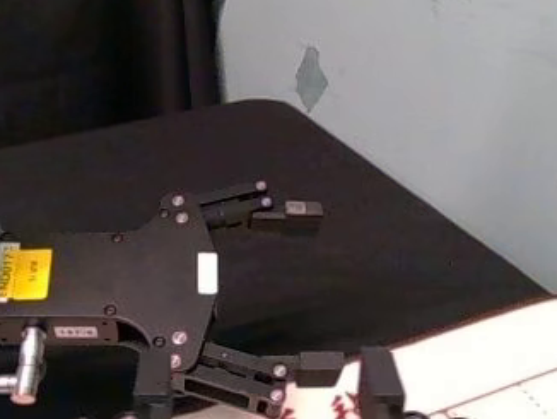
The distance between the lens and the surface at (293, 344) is 44.2 cm.
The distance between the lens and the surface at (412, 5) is 54.3 cm.
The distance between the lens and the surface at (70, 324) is 27.8 cm.
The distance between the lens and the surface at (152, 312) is 27.8 cm.
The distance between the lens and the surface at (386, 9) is 57.4 cm.
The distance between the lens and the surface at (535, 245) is 49.3 cm.
